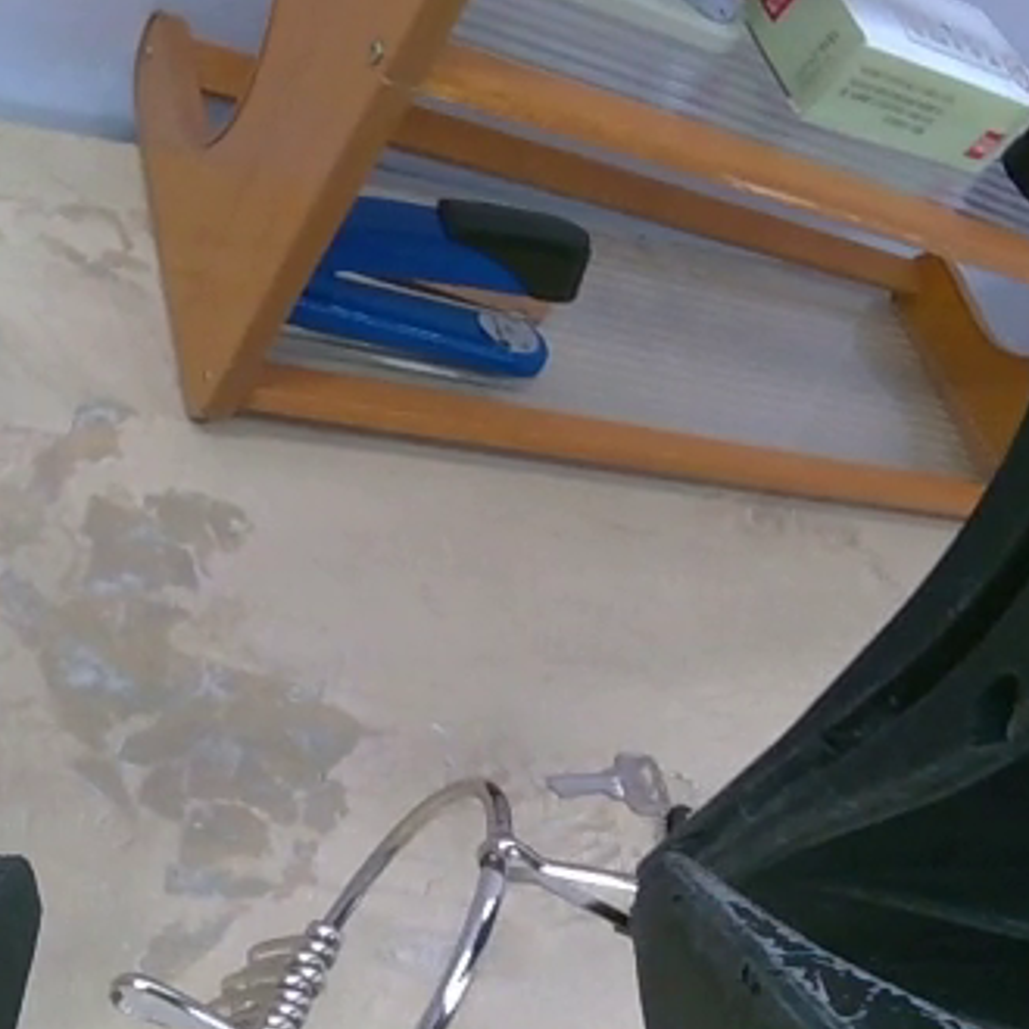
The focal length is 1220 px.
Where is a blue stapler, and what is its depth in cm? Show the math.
Position in the image: (366, 297)
Edges: (424, 364), (457, 199)
Apparent size = √((457 − 424)² + (364 − 199)²) = 168 px
Real size ≈ 6.4 cm
Depth = focal length × real size / apparent size = 1220 × 6.4 / 168 = 46.5 cm
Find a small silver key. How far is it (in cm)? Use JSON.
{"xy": [637, 781], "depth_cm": 45.5}
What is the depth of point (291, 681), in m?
0.403
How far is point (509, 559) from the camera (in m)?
0.480
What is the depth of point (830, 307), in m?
0.701
